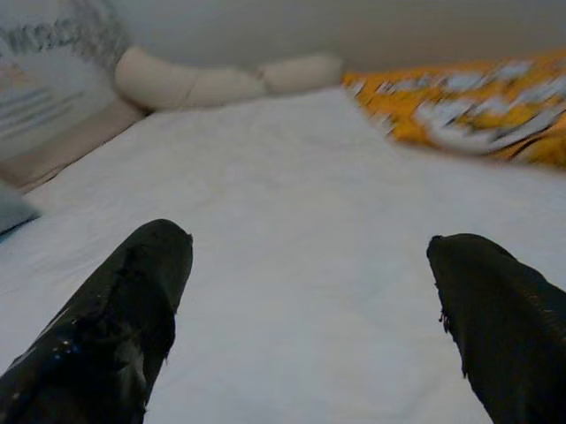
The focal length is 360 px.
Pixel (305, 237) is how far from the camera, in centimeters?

47.4 cm

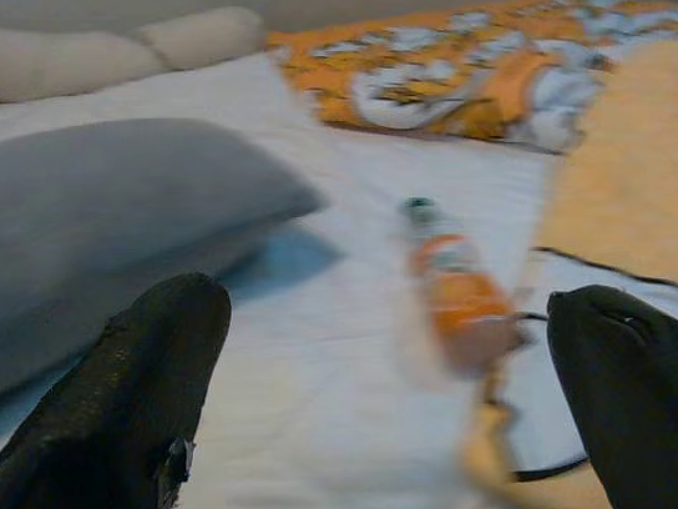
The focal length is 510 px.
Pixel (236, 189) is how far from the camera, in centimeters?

41.6 cm

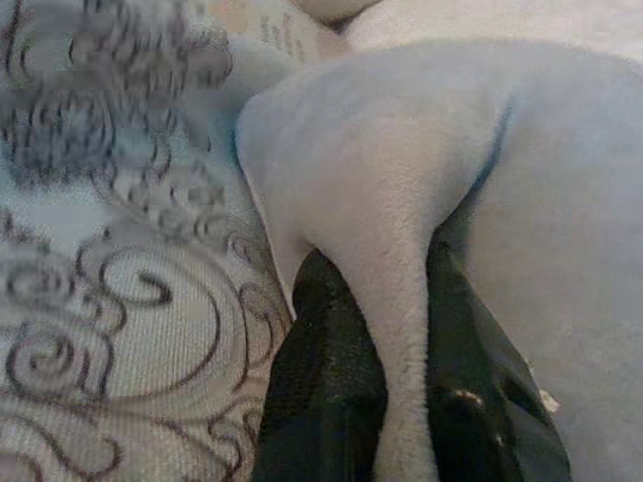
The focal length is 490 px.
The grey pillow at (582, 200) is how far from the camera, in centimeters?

10.2 cm

